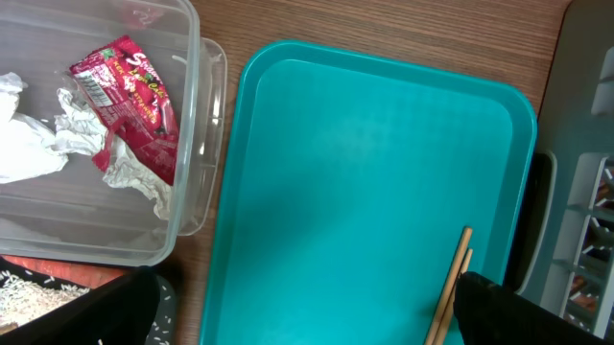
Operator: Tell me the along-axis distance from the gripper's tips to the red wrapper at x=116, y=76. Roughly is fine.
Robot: 8 in
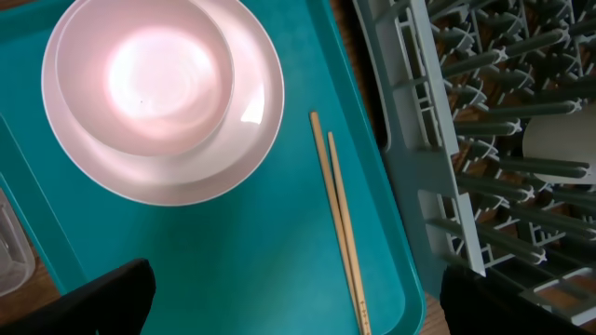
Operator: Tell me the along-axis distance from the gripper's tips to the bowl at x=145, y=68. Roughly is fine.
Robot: 8 in
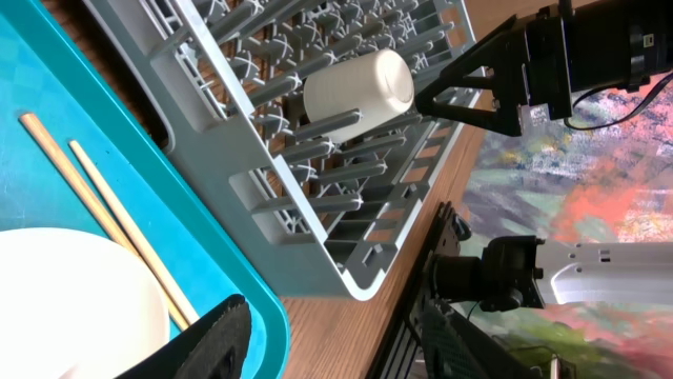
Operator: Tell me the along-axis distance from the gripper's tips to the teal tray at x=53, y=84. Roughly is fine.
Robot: 6 in
